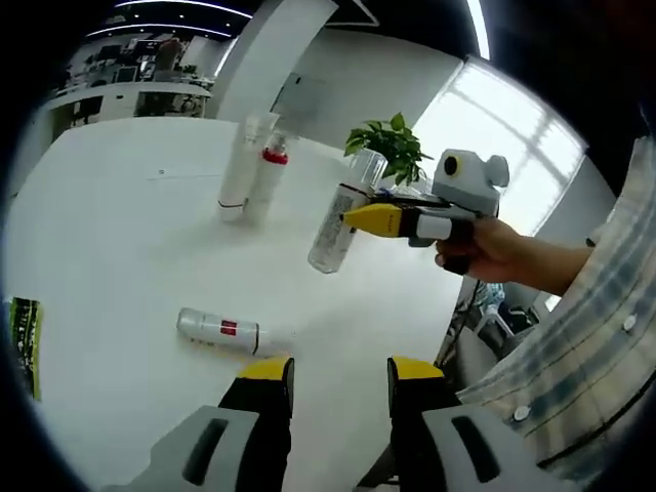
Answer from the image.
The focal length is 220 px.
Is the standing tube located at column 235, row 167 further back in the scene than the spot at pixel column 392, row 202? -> yes
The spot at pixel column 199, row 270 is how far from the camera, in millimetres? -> 233 mm
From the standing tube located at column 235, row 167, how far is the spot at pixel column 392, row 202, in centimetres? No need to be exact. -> 22 cm
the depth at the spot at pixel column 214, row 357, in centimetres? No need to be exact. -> 17 cm
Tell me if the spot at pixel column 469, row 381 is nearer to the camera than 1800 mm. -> yes
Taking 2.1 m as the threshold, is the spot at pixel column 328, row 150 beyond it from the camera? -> no
